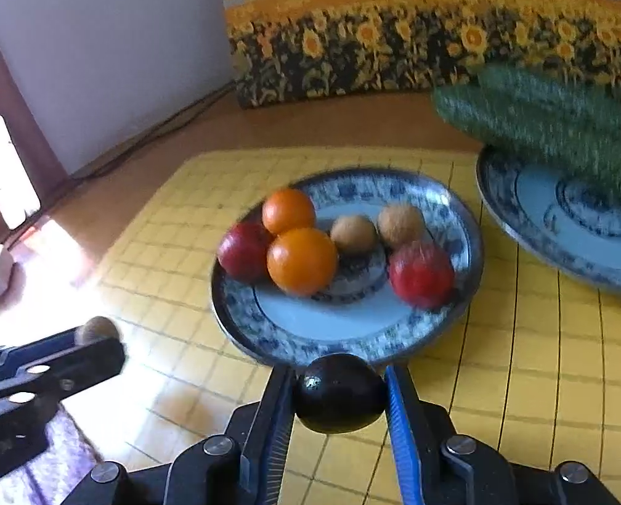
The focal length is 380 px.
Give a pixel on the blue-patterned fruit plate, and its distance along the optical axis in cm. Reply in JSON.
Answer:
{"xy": [434, 319], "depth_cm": 16.1}

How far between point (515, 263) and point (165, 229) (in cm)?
25.1

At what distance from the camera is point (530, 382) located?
13.6 centimetres

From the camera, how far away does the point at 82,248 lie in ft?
1.035

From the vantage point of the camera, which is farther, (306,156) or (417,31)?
(417,31)

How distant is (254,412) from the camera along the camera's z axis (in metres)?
0.090

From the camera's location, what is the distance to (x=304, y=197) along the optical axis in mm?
217

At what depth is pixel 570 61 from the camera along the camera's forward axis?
28.5cm

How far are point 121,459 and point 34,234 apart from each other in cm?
36.3

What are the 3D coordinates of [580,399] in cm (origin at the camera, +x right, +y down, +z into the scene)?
(11.4, 6.2, 12.3)

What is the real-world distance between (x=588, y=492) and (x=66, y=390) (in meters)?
0.168

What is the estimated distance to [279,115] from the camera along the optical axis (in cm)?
39.2

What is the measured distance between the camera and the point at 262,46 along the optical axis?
1.275ft

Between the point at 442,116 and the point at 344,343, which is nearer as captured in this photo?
the point at 344,343

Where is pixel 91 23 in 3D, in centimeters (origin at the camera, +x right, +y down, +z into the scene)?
(-30.4, -31.4, 38.2)

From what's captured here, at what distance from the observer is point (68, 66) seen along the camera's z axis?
404mm

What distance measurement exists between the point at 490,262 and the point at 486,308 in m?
0.030

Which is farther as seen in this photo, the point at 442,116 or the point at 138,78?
the point at 138,78
